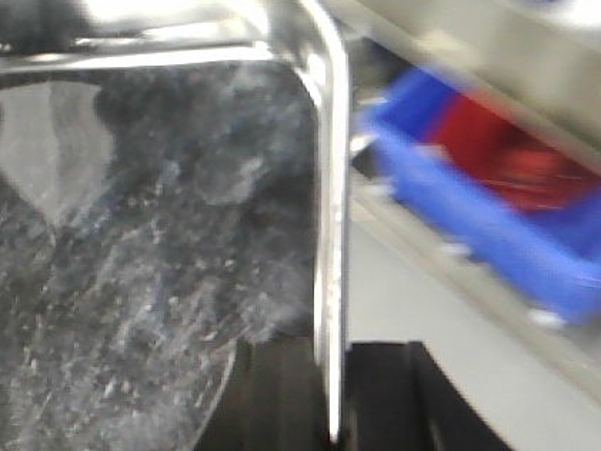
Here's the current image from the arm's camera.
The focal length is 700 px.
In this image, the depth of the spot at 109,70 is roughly 21.0 centimeters.
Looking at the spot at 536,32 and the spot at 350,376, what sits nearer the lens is the spot at 350,376.
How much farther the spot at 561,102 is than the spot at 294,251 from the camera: 22.0 centimeters.
